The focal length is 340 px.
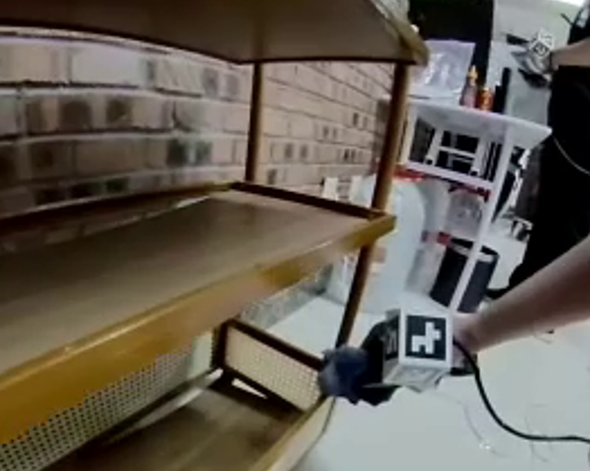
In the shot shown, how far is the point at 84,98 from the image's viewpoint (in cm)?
40.8

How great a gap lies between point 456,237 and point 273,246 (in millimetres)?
1376

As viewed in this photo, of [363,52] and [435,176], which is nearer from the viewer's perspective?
[363,52]

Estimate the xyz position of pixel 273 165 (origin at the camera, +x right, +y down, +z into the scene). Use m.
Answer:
(-0.048, -0.167, 0.839)

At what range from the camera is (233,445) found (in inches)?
20.48

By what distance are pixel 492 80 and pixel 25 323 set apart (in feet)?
5.316

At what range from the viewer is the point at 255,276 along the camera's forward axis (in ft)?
0.717

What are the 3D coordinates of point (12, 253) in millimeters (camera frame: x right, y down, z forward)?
(-285, 2, 278)

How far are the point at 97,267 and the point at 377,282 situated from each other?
106.1 cm

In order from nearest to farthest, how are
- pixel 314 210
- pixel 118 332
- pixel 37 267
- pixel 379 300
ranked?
pixel 118 332 → pixel 37 267 → pixel 314 210 → pixel 379 300

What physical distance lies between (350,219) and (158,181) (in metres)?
0.320

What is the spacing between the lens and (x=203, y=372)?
677mm

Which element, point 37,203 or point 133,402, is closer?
point 37,203

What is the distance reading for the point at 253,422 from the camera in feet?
1.912

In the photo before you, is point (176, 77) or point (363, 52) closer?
point (363, 52)

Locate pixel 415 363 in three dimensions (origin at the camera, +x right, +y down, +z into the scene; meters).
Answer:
(0.149, 0.146, 0.389)

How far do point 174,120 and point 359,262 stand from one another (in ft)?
1.247

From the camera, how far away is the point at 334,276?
4.189 feet

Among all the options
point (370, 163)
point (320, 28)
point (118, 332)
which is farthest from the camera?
point (370, 163)

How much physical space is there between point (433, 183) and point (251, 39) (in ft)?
3.770

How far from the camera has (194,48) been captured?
0.461 metres

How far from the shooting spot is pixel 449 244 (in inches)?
56.31

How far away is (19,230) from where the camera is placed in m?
0.300
